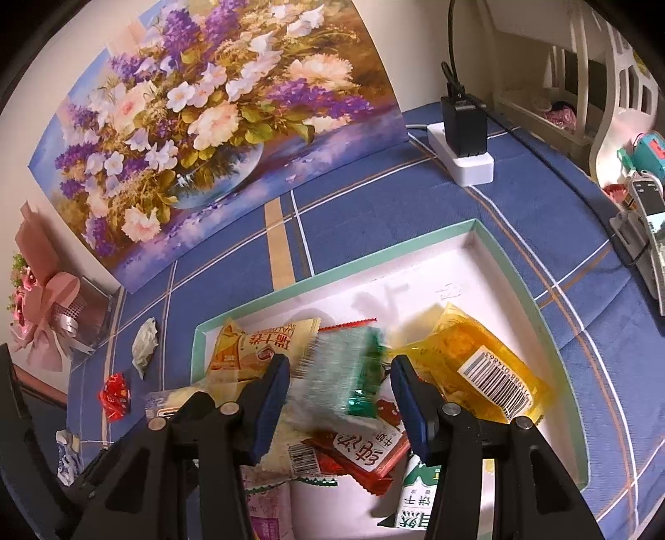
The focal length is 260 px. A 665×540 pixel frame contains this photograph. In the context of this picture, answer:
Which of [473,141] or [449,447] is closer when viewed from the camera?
[449,447]

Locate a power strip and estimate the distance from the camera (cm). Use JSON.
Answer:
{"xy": [461, 166], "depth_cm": 23.1}

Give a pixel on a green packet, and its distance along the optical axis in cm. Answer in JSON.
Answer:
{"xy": [345, 370], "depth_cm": 14.8}

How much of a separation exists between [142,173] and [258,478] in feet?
1.350

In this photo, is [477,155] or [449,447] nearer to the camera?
[449,447]

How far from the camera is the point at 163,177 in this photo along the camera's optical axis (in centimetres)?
28.8

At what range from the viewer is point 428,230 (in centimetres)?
23.8

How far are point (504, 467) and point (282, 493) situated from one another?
0.508 ft

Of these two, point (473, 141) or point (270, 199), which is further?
point (270, 199)

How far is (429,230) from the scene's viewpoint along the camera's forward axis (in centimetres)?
23.8

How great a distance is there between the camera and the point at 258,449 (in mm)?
63

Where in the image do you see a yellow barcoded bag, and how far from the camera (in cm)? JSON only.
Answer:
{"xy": [470, 357], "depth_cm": 12.6}

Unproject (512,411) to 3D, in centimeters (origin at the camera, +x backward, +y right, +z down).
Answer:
(-10.1, 9.4, 6.3)

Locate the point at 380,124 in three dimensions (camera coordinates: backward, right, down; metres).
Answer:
(-0.304, 0.064, -0.240)

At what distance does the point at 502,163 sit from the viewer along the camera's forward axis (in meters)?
0.247

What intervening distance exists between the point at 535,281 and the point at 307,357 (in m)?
0.200

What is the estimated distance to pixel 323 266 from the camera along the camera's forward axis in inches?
10.26

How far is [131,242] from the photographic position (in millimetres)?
341

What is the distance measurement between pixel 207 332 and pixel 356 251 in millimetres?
180

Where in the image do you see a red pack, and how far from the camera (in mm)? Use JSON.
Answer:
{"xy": [366, 453], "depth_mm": 128}

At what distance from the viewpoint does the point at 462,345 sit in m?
0.133
